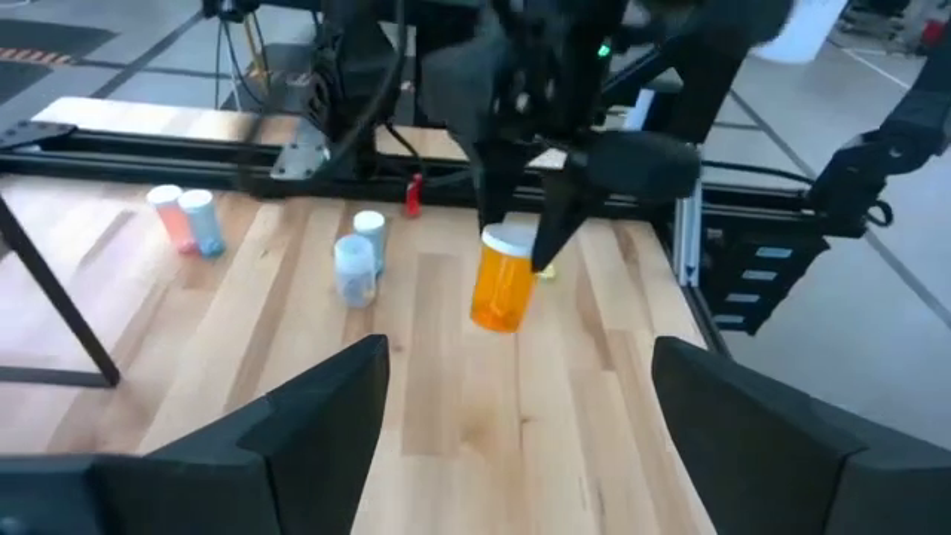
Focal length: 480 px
From the tips of the fingers, how far forward along the approach axis is the orange bottle at (502, 283)? Use cm.
=> 19.5 centimeters
